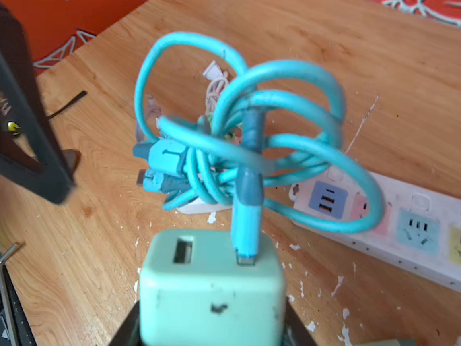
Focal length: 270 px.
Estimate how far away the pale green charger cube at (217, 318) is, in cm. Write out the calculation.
Physical size ≈ 3.8 cm
Endpoints: (140, 318), (283, 318)
Apparent size = 283 - 140 = 143 px
Depth = focal length · physical size / apparent size = 270 · 3.8 / 143 = 7.2 cm
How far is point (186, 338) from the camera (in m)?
0.072
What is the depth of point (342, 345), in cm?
25.3
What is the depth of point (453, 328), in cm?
24.6
